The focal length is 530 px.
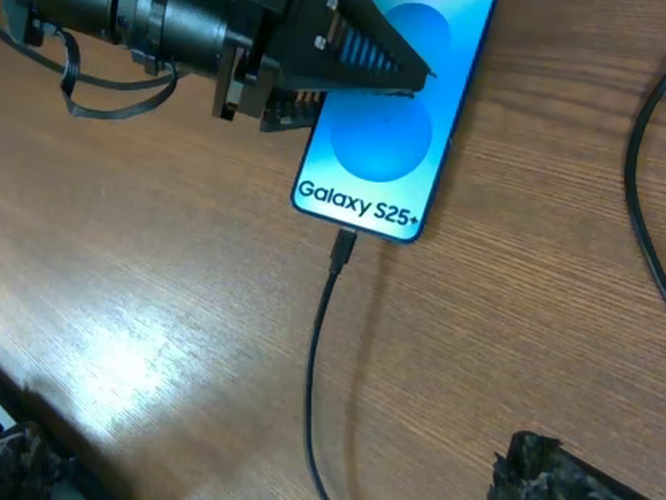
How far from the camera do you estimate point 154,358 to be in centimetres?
36.7

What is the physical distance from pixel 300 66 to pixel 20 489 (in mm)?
211

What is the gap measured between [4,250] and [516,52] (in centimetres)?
47.6

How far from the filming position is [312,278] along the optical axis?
0.321m

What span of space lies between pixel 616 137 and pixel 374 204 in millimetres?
122

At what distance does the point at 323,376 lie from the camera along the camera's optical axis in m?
0.305

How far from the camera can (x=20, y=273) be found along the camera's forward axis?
465 mm

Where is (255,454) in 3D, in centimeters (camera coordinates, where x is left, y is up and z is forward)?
(4.8, -12.5, 31.4)

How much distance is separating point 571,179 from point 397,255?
94mm

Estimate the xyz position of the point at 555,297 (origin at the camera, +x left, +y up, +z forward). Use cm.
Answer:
(-10.5, -2.3, 25.9)

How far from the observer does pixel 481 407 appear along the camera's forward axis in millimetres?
263

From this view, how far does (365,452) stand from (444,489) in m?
0.044

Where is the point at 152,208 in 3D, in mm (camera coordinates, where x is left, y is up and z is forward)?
(142, 32, 399)

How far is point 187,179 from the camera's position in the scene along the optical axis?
387mm

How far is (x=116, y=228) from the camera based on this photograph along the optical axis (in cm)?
41.4

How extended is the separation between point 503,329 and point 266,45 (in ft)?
0.582

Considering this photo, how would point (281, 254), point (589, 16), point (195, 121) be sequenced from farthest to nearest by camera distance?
point (195, 121) → point (281, 254) → point (589, 16)

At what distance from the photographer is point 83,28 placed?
251mm

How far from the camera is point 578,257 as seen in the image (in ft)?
0.848

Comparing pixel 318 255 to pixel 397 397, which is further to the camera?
pixel 318 255

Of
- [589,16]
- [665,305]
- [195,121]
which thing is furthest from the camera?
[195,121]

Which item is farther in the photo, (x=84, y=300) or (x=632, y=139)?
(x=84, y=300)

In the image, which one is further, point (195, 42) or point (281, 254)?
point (281, 254)
